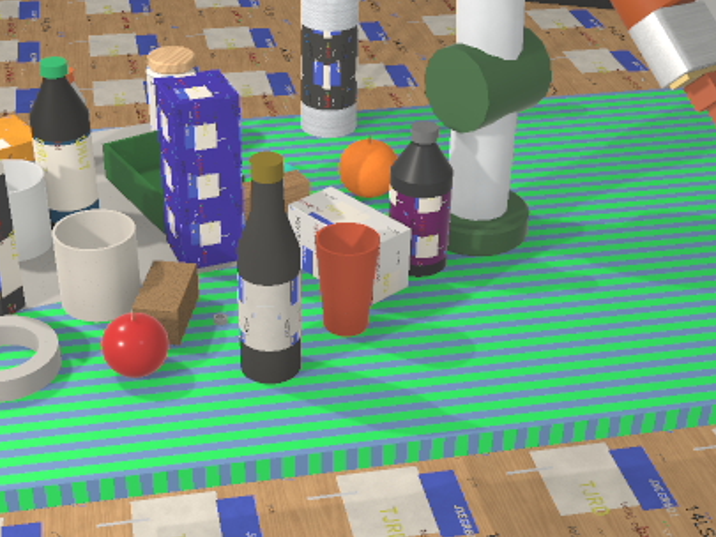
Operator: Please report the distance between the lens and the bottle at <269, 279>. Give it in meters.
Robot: about 1.12 meters
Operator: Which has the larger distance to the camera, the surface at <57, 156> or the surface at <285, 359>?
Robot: the surface at <57, 156>
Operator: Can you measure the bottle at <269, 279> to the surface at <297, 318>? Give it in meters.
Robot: about 0.06 meters
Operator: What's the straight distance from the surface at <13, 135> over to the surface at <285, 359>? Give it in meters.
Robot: about 0.60 meters
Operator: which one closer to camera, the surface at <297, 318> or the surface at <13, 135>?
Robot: the surface at <297, 318>
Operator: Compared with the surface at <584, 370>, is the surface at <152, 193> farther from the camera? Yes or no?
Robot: yes
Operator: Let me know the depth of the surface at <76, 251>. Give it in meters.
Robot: about 1.23 meters
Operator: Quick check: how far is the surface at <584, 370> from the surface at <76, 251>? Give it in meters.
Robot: about 0.53 meters
